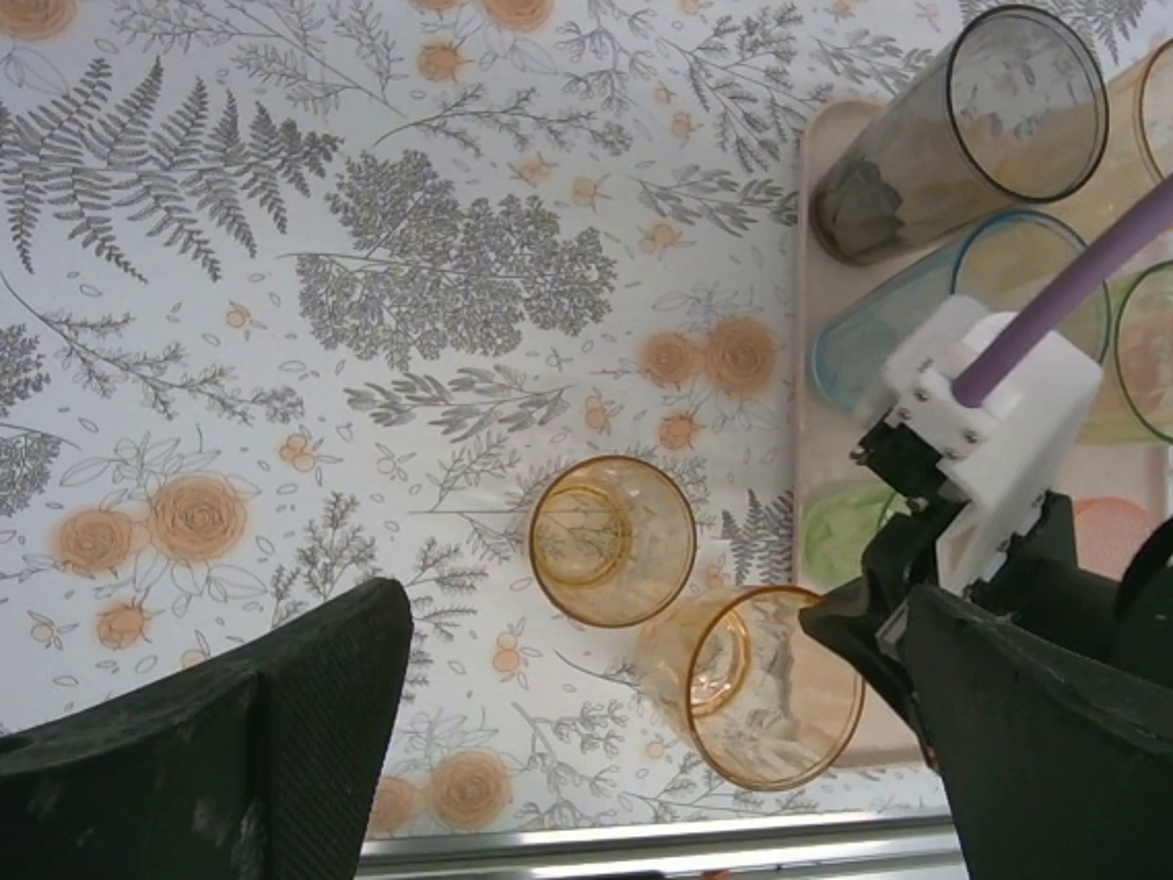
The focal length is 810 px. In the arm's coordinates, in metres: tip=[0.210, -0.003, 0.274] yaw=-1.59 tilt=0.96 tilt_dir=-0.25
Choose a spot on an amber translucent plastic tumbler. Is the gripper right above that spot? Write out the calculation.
Amber translucent plastic tumbler: at (759, 695)
Where the gripper would land: (496, 559)
Gap right in the image: about 0.144 m
Gap up in the image: about -0.076 m
Image right, in the arm's axes = (cos(yaw), sin(yaw)) = (cos(-1.59), sin(-1.59)) = (-0.019, -1.000)
Image up, in the arm's axes = (-sin(yaw), cos(yaw)) = (1.000, -0.019)
Move = gap right * image right + gap up * image up = 0.144 * (-0.019, -1.000) + (-0.076) * (1.000, -0.019) = (-0.079, -0.143) m
Target = tip + move = (0.210, -0.003) + (-0.079, -0.143) = (0.131, -0.146) m
Length of the move = sqrt((-0.079)^2 + (-0.143)^2) = 0.163 m
Lined up (within 0.02 m)? 0.163 >= 0.02, so no
